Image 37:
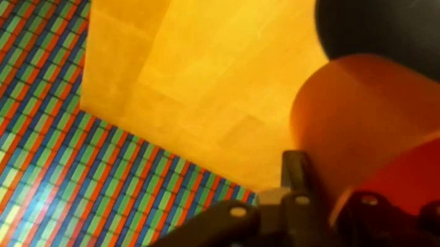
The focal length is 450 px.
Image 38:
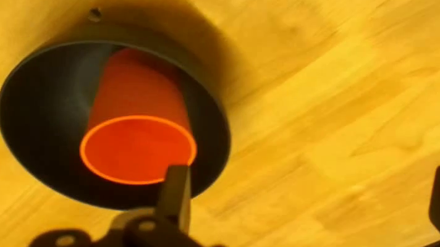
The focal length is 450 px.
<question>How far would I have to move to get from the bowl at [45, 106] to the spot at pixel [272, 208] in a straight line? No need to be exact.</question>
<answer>I'd say 269 mm.</answer>
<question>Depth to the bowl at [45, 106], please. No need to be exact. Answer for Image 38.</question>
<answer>About 382 mm.</answer>
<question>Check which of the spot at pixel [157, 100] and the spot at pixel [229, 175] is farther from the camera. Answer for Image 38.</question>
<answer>The spot at pixel [229, 175], I'd say.</answer>
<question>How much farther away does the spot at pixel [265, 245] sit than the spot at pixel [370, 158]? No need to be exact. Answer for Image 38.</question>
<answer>105 mm more distance.</answer>
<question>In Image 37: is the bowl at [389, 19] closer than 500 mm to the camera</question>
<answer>Yep.</answer>
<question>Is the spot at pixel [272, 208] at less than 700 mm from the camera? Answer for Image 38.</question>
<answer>Yep.</answer>
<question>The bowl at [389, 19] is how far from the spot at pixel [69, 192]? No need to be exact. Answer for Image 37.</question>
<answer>Somewhere around 971 mm.</answer>
